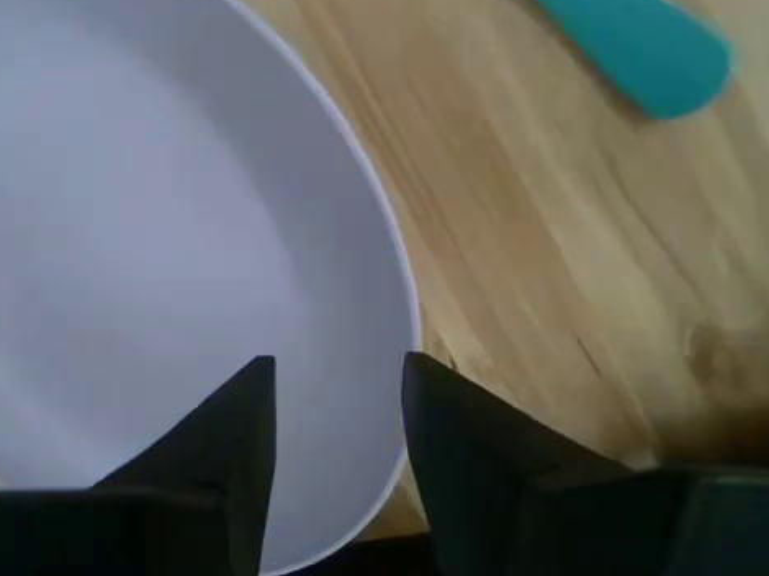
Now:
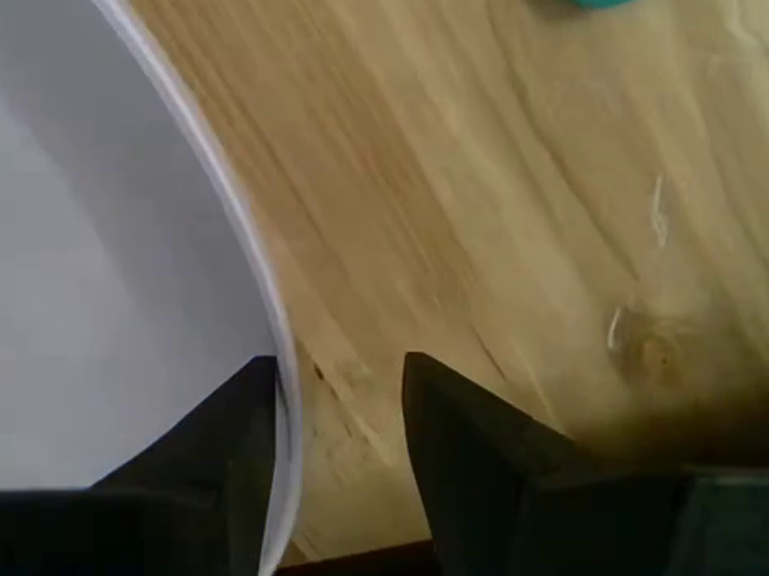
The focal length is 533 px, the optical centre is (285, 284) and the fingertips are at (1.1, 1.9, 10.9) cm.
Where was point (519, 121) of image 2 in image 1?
[612, 188]
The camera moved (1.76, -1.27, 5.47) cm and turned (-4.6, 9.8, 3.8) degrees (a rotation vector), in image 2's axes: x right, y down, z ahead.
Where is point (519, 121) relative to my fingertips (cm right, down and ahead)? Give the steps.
In image 1: (612, 188)
Lens distortion: small, but the parallax is too slight for a reliable depth
Depth ~ 9.3 cm
Right of the camera = (x - centre x) * depth / focal length = (519 - 285) * 9.3 / 533 = 4.1 cm
Down from the camera = (y - centre y) * depth / focal length = (121 - 284) * 9.3 / 533 = -2.8 cm
From the fingertips = (right, down, depth) - fingertips = (4.1, -2.8, 9.3) - (1.1, 1.9, 10.9) = (3.0, -4.7, -1.6) cm
Would the fingertips close on that exact spot? no
